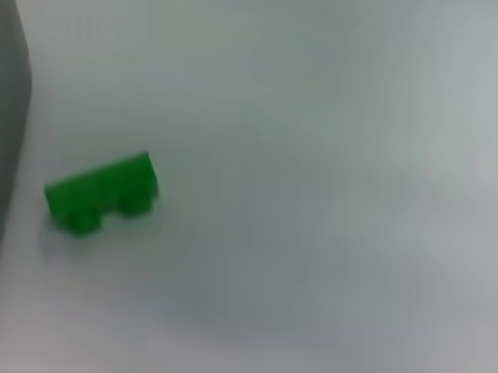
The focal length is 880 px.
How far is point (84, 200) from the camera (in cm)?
25.0
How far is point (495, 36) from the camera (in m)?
0.292
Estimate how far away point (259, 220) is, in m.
0.264
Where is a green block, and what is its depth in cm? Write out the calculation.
Position in the image: (103, 194)
Edge pixels: (50, 215), (157, 178)
Size in the image = √((157 − 50)² + (215 − 178)²) = 113 px
Real size ≈ 3.2 cm
Depth = focal length × real size ÷ size in the image = 880 × 3.2 ÷ 113 = 24.9 cm
